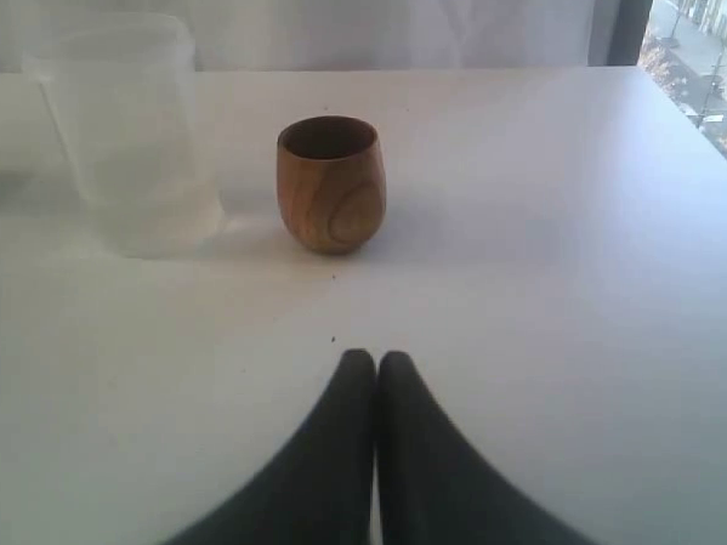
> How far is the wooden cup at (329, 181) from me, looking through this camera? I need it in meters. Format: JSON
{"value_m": 0.408}
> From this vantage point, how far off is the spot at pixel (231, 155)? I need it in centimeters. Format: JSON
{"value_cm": 59.7}
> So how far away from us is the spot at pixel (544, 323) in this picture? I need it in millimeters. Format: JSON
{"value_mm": 395}
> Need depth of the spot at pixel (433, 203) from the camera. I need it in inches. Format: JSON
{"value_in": 20.4}
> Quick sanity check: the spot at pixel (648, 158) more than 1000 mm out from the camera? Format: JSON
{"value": false}
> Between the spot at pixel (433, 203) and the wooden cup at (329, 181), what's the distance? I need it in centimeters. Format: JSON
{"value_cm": 13.8}
